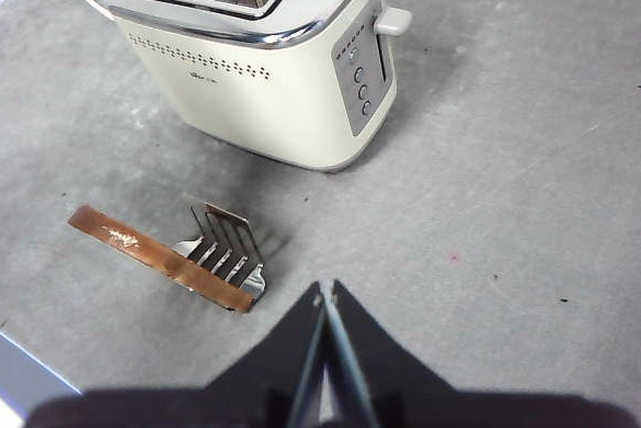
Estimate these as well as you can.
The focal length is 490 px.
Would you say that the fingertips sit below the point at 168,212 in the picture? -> Yes.
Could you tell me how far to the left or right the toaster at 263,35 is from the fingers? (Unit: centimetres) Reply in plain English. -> The lateral move that lines the hand up with the toaster at 263,35 is 4.8 cm to the left.
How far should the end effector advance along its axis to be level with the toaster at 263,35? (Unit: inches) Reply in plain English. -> Looking down the gripper's axis, the fingertips are behind the toaster at 263,35 by 11.2 in.
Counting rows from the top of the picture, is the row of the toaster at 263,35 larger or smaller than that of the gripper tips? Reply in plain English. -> The row number is smaller for the toaster at 263,35.
